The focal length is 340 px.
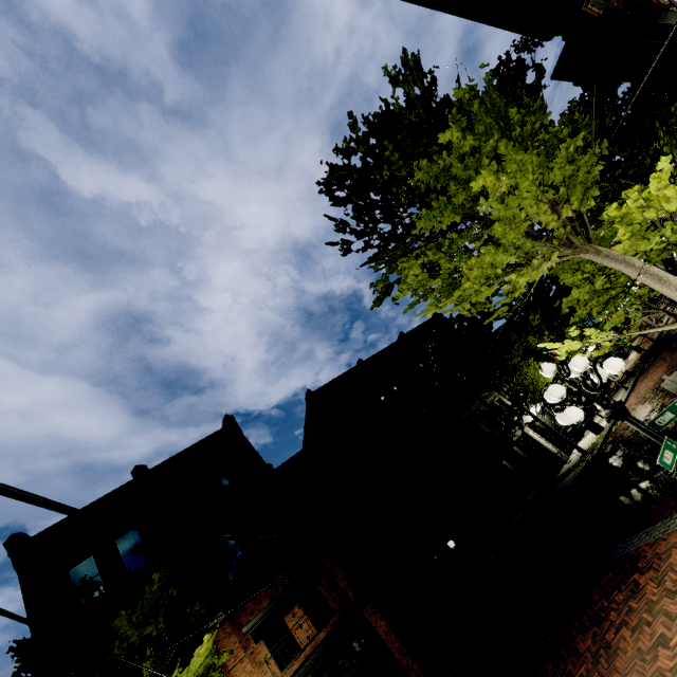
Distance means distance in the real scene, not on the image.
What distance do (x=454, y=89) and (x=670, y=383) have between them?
22.3ft

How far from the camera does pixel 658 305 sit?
138ft

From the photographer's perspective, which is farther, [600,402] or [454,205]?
[454,205]

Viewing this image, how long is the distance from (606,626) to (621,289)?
7032mm

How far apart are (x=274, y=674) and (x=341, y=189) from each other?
17462mm

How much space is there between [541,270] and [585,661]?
313 inches

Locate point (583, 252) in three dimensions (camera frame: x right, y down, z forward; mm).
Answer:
(4211, -1482, 5820)

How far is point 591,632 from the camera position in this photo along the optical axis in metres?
7.37

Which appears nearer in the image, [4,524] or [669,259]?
[669,259]

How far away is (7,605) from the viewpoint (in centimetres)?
6744

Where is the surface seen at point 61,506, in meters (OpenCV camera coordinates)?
(-1.62, 0.98, 1.98)

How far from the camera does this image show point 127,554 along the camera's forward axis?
15.4 m

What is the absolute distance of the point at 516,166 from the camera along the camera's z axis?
540 cm

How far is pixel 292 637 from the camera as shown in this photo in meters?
14.0

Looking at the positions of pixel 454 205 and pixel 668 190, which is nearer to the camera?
pixel 668 190

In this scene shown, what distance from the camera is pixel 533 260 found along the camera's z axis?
5898 millimetres

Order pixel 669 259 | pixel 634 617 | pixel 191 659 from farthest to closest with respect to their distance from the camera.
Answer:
pixel 669 259 > pixel 191 659 > pixel 634 617

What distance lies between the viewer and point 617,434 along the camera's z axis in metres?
17.0

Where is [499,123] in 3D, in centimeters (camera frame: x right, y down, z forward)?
(255, -340, 534)

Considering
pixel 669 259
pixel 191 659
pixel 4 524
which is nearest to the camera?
pixel 191 659

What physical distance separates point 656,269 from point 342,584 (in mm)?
16378

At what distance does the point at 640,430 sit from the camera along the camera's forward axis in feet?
15.8

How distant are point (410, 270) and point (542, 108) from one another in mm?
3663
